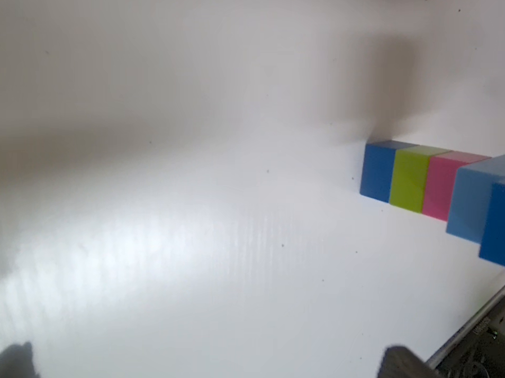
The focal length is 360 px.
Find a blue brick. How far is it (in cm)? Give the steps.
Position in the image: (380, 153)
Edge pixels: (374, 198), (391, 141)
Apparent span = sqrt((391 - 374)^2 + (198 - 141)^2) = 59 px
Actual span: about 3.4 cm
Depth = focal length * actual span / apparent span = 360 * 3.4 / 59 = 20.7 cm
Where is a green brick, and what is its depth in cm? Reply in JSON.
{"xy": [412, 157], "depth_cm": 19.7}
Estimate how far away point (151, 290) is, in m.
0.151
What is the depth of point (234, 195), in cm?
16.6
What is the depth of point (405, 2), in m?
0.215
